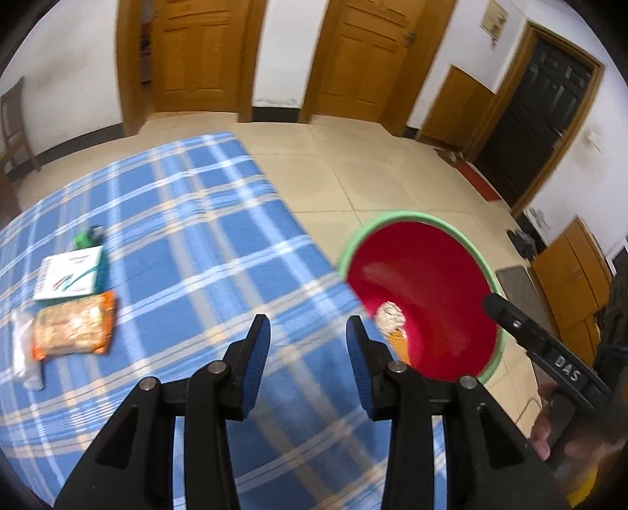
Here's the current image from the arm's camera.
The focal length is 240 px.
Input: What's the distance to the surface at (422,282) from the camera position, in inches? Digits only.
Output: 15.7
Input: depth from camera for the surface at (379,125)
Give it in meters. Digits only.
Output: 1.965
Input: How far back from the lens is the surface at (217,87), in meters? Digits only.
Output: 1.385
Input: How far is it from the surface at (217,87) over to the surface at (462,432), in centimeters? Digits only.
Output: 204.6
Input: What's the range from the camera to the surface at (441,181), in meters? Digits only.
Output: 1.592
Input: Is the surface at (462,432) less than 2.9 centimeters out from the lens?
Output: No.
